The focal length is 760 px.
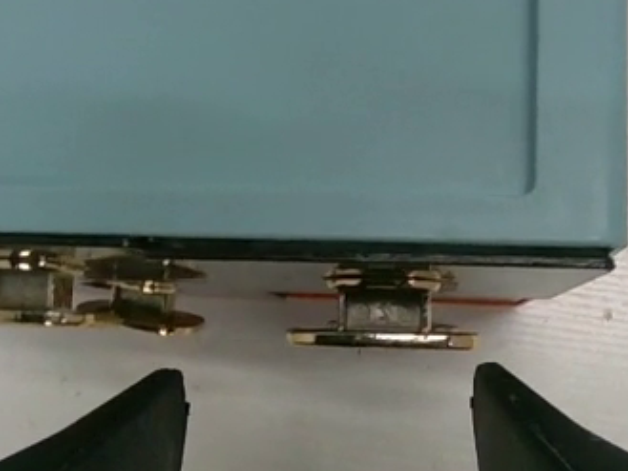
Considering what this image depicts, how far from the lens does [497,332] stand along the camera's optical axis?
10.22 inches

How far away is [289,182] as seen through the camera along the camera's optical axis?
12.7cm

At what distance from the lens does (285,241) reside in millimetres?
127

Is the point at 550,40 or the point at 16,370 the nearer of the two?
the point at 550,40

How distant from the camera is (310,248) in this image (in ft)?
0.43

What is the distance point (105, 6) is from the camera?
0.14 metres

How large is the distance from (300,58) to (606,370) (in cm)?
17.5

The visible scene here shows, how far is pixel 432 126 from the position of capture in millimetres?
126

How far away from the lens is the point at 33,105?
0.449 feet

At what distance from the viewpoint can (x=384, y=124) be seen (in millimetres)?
127

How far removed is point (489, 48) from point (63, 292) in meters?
0.10

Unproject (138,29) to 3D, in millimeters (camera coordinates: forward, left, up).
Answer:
(136, 31, 36)

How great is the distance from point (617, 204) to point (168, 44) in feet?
0.26

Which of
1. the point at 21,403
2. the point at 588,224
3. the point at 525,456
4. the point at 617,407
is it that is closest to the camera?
the point at 525,456

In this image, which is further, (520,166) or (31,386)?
(31,386)

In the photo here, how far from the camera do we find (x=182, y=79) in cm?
13.4

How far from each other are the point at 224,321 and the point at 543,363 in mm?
114

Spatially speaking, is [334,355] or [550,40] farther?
[334,355]

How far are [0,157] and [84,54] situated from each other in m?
0.02

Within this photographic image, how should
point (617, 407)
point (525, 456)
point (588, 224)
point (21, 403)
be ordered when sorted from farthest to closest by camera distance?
point (21, 403), point (617, 407), point (588, 224), point (525, 456)

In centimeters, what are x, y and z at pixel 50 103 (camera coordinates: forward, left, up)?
(13.6, 4.6, 2.3)

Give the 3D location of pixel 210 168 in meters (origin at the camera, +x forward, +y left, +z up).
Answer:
(0.130, 0.017, 0.011)
